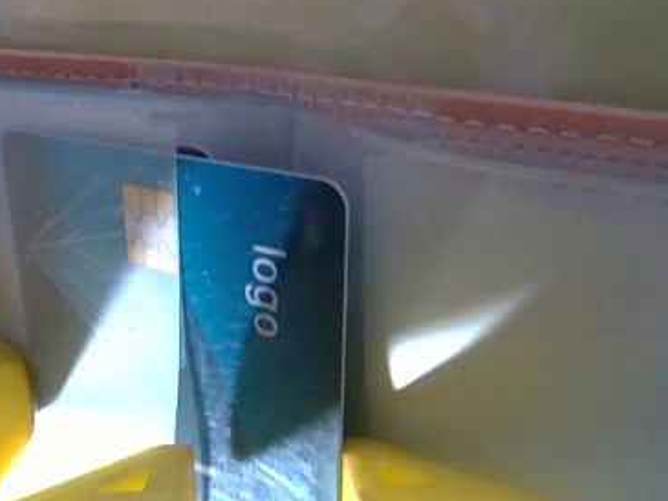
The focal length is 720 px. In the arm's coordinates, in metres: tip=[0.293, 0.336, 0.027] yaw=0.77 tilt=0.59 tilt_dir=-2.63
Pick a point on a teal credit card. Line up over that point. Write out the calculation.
Teal credit card: at (273, 306)
Spot straight below the gripper: (266, 473)
Gap right in the image ≈ 0.001 m
Gap up in the image ≈ 0.024 m
Image right, in the arm's axes = (cos(yaw), sin(yaw)) = (cos(0.77), sin(0.77)) = (0.718, 0.696)
Image up, in the arm's axes = (-sin(yaw), cos(yaw)) = (-0.696, 0.718)
Move = gap right × image right + gap up × image up = 0.001 × (0.718, 0.696) + 0.024 × (-0.696, 0.718) = (-0.016, 0.018) m
Goal = tip + move = (0.293, 0.336) + (-0.016, 0.018) = (0.277, 0.354) m
Distance to move = √((-0.016)² + 0.018²) = 0.024 m
Lined up already (within 0.02 m)? 0.024 ≥ 0.02, so no
